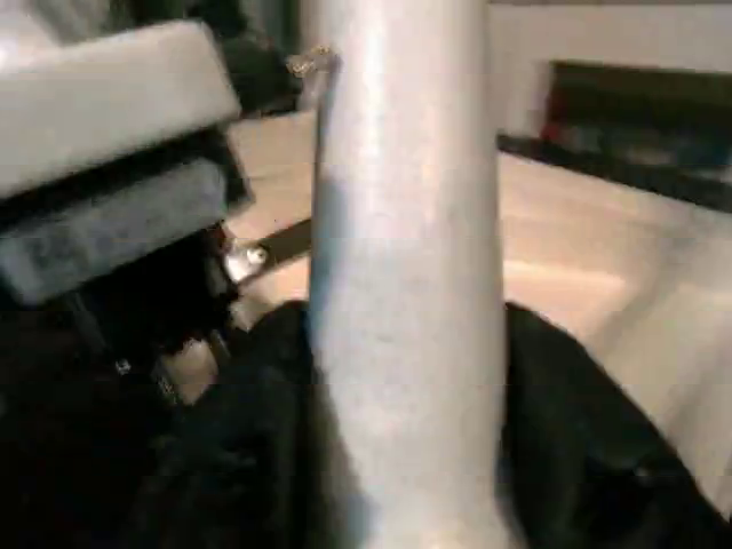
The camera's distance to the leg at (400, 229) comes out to 3.4 in.
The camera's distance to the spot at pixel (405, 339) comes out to 3.2 in.
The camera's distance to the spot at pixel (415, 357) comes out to 3.1 in.
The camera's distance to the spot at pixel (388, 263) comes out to 3.3 in.
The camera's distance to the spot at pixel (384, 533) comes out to 2.9 in.
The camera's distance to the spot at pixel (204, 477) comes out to 2.2 in.
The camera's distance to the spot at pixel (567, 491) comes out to 2.6 in.
